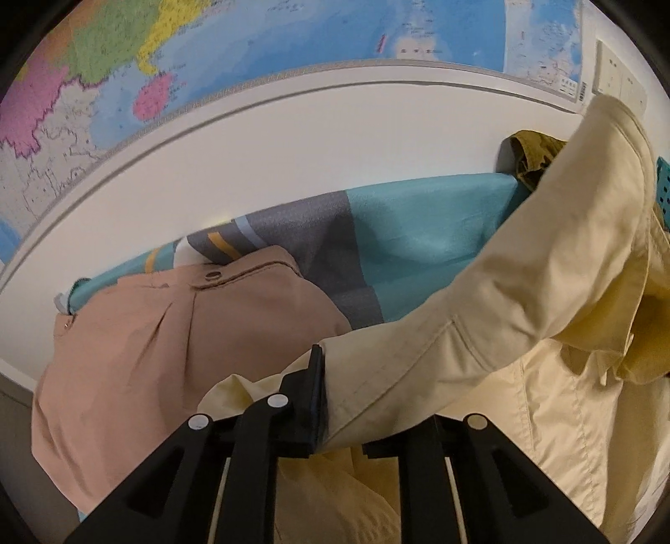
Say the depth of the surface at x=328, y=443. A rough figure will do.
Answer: The surface at x=328, y=443 has a depth from the camera of 0.07 m.
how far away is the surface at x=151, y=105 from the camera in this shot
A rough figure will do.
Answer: The distance between the lens and the surface at x=151, y=105 is 0.12 m.
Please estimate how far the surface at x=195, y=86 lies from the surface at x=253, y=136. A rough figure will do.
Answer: The segment joining the surface at x=195, y=86 and the surface at x=253, y=136 has a length of 0.07 m.
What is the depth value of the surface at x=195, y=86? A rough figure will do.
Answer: The surface at x=195, y=86 appears at a camera distance of 0.12 m.
